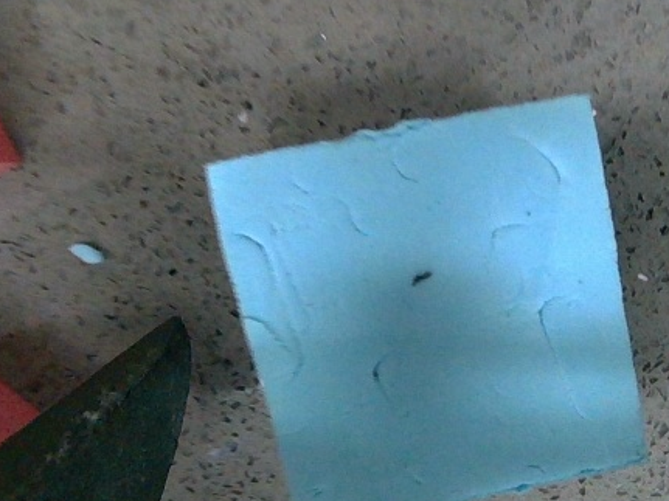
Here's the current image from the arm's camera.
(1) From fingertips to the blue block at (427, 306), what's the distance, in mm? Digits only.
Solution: 13
